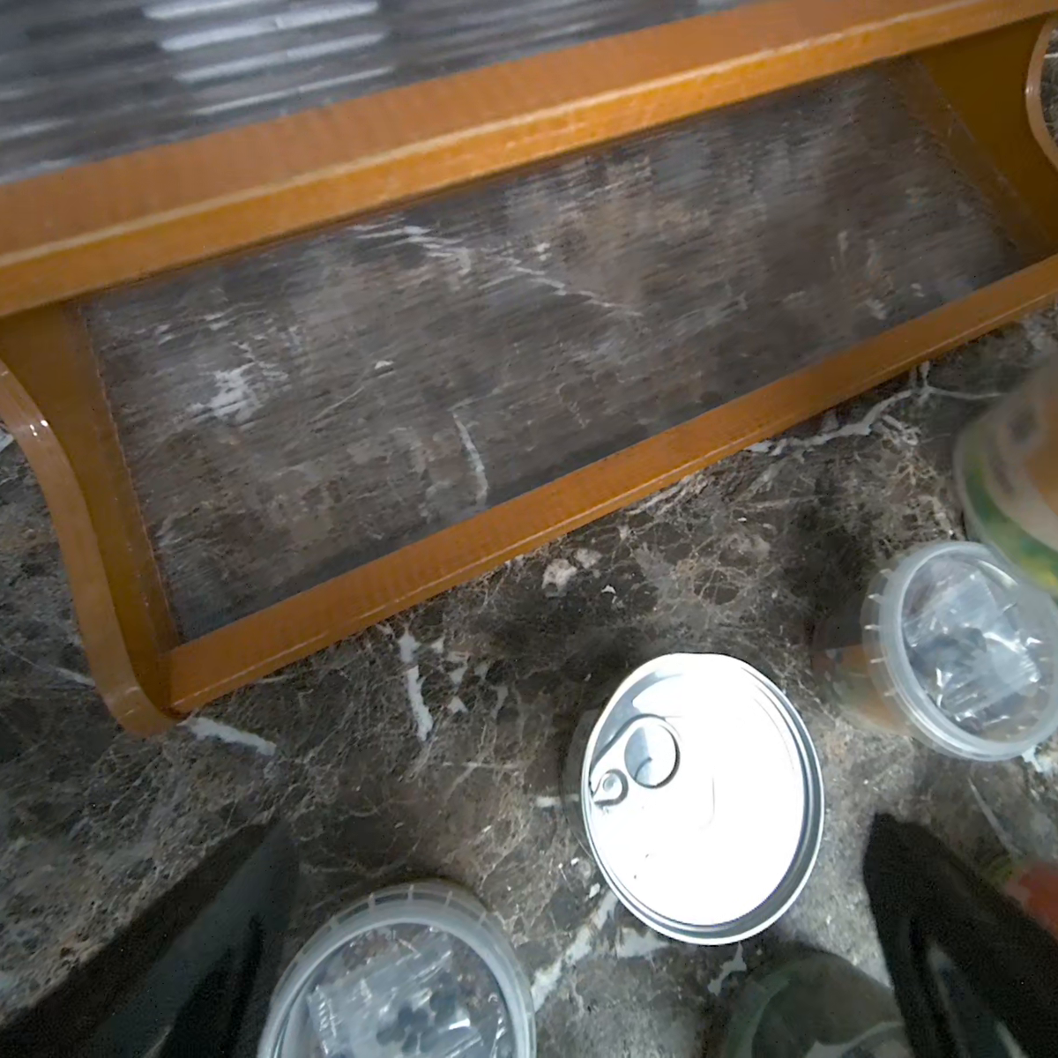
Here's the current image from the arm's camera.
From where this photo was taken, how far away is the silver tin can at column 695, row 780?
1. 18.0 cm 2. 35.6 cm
1.

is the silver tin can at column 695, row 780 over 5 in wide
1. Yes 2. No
2.

